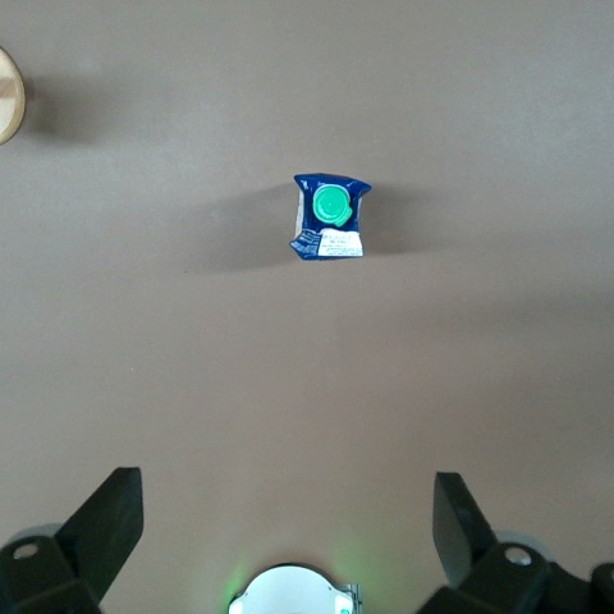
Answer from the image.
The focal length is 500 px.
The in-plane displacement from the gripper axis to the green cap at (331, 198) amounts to 0.020 meters to the right and 0.135 meters up.
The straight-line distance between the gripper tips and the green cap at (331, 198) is 0.300 meters.
